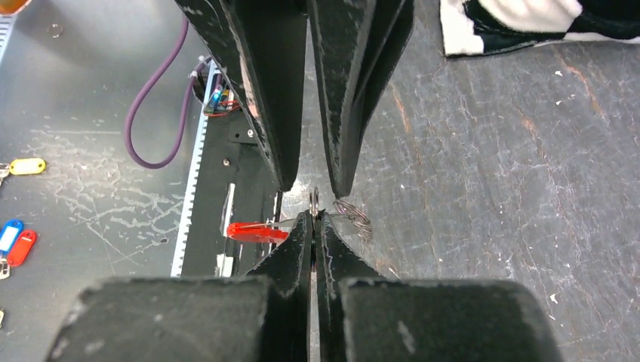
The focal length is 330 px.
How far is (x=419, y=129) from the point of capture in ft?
1.496

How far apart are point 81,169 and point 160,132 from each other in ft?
0.401

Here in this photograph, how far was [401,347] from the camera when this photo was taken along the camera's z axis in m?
0.029

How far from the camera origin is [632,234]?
41.0cm

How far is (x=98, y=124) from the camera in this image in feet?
1.566

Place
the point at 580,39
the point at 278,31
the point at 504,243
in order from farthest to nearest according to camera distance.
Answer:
the point at 580,39 → the point at 504,243 → the point at 278,31

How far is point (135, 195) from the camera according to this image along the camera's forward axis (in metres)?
0.448

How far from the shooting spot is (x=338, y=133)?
0.112 meters

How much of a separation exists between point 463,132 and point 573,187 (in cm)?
15.9

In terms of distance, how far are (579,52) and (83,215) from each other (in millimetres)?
743

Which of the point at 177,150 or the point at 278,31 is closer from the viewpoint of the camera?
the point at 278,31

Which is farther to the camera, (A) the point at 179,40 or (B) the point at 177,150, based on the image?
(A) the point at 179,40

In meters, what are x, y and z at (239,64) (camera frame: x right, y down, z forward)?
(-0.025, -0.038, 0.105)

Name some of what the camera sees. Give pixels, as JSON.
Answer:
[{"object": "keyring", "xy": [314, 200]}]

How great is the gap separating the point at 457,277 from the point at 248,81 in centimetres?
39.0

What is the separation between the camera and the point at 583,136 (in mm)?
443

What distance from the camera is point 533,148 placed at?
442 mm

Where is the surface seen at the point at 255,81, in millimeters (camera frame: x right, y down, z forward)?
(-21, -33, 108)
